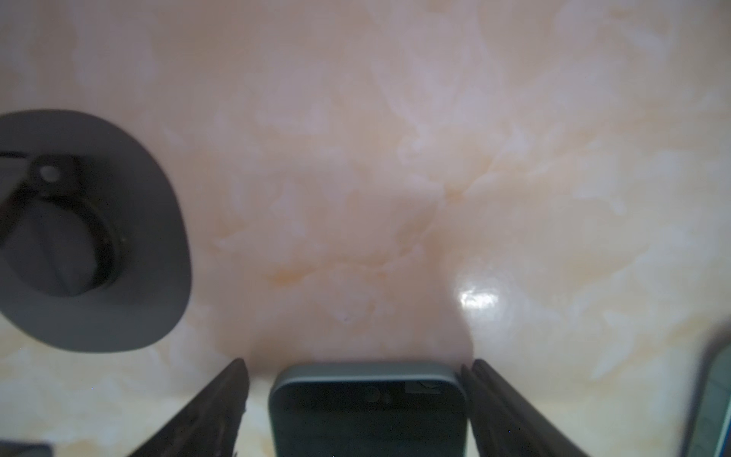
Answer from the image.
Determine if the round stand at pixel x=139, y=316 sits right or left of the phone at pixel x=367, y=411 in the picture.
left

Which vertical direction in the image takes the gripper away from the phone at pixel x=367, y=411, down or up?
up

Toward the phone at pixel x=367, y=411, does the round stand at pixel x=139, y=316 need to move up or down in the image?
down

